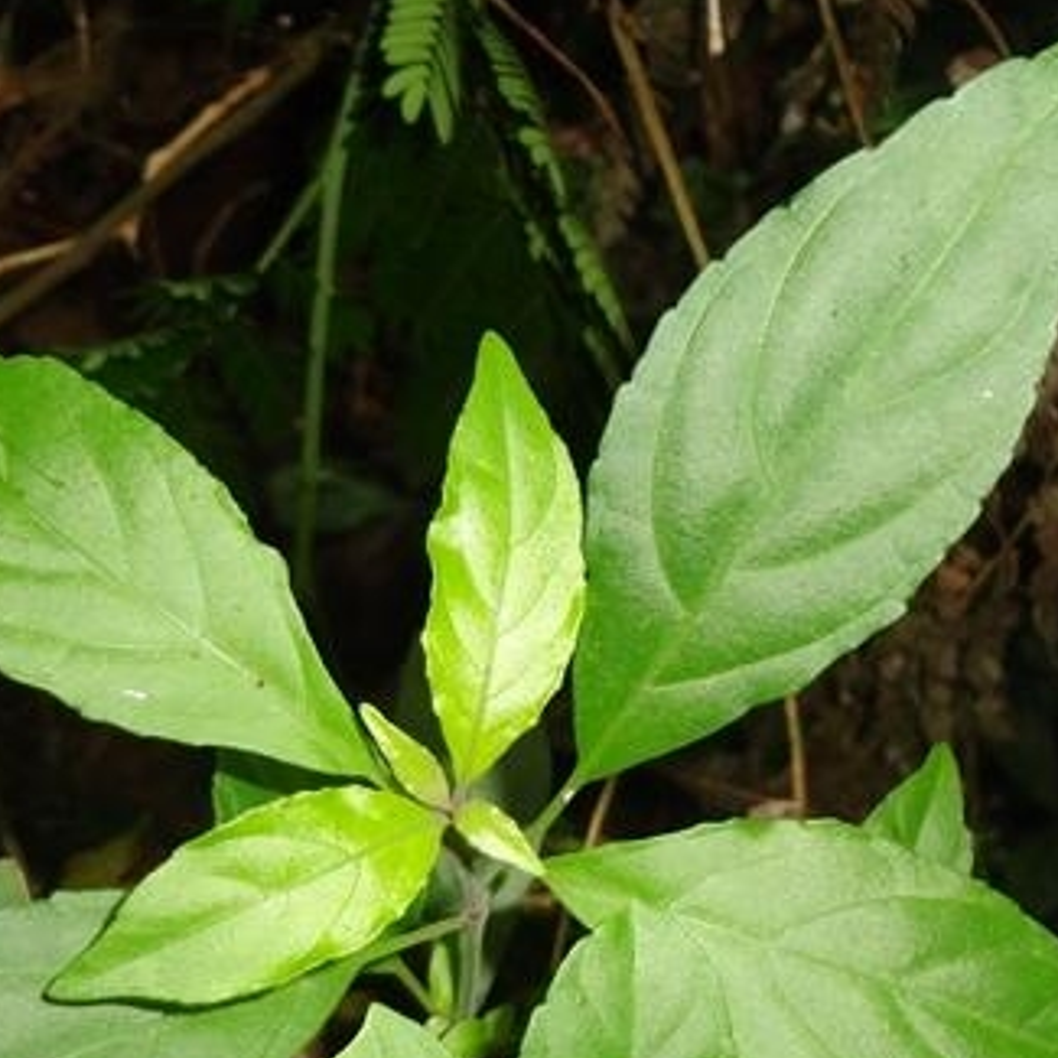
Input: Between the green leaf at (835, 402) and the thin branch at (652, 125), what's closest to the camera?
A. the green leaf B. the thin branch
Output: A
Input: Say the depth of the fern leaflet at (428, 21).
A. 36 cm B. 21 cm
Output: A
